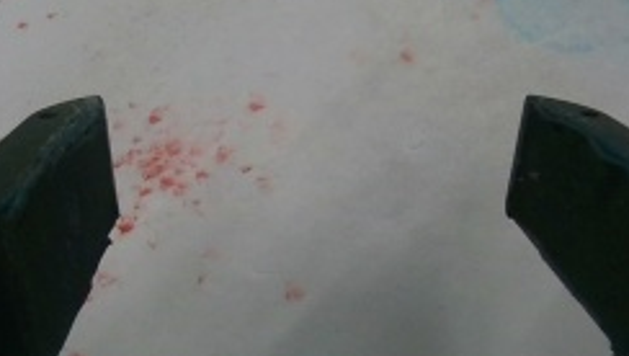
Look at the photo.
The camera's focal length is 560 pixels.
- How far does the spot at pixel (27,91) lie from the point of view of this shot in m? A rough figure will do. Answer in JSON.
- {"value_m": 0.19}
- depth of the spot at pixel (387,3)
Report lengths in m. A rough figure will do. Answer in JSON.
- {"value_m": 0.17}
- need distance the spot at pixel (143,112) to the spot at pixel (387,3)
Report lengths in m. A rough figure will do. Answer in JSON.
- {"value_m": 0.08}
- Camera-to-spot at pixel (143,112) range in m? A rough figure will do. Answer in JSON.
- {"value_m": 0.17}
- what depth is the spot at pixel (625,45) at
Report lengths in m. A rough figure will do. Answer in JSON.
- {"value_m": 0.15}
